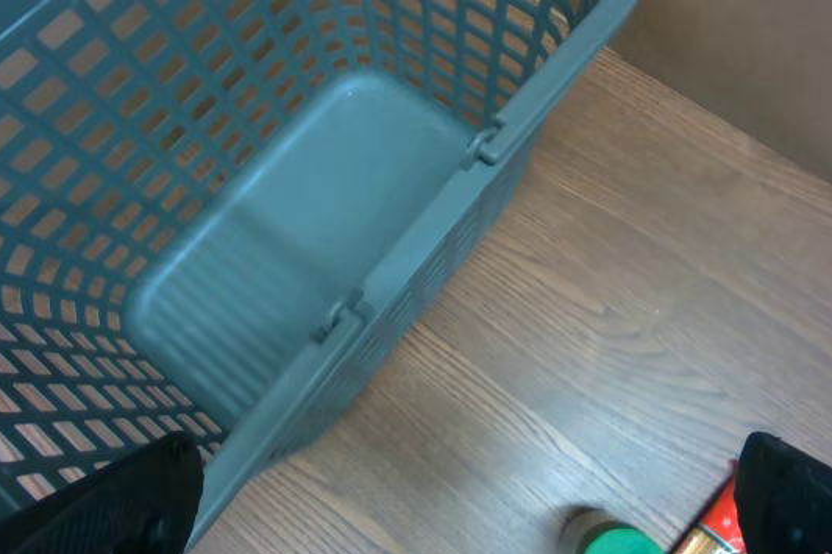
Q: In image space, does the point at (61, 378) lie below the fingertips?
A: no
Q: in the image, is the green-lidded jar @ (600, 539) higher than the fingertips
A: no
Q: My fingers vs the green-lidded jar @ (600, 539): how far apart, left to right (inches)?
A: 3.9 in right
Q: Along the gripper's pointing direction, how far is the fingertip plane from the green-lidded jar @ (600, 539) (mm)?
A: 169 mm
